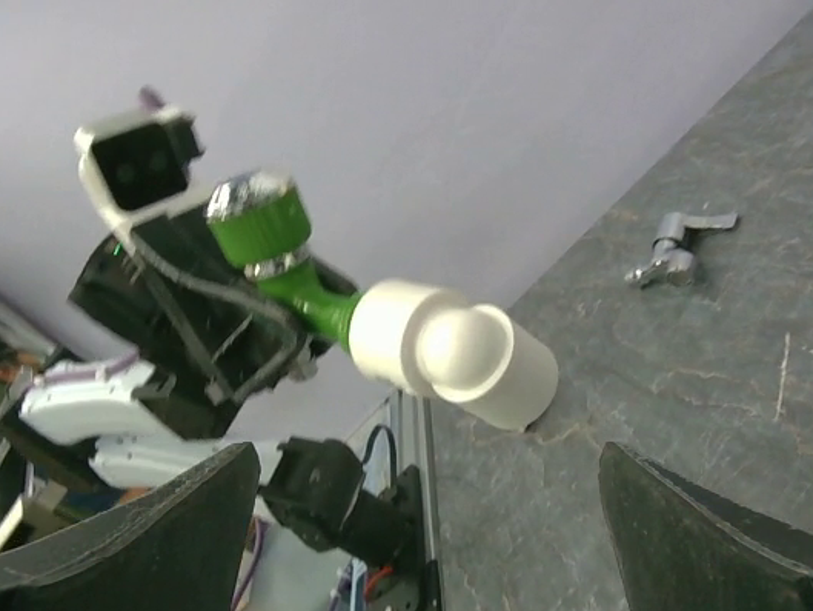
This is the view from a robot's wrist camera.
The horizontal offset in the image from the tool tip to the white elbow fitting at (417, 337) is 0.4cm left.
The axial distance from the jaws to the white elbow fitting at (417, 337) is 5.1cm.
